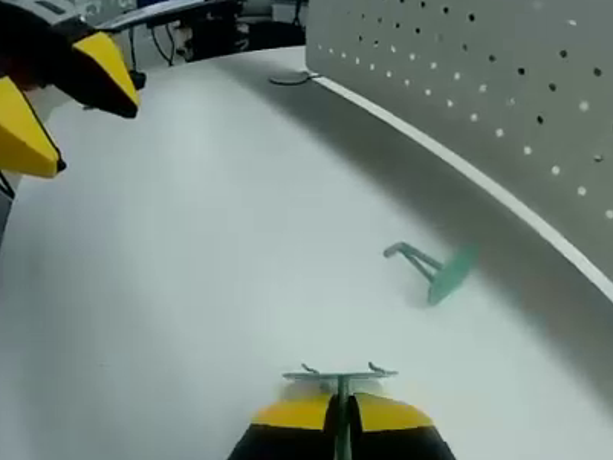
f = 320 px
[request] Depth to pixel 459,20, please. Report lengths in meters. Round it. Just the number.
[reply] 0.19
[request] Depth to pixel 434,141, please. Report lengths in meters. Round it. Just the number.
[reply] 0.28
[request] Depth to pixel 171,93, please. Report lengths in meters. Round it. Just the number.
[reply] 0.37
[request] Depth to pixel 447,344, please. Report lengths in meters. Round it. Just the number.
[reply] 0.14
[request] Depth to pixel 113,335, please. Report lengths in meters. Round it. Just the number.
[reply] 0.13
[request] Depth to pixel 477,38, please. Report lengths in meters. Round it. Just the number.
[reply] 0.19
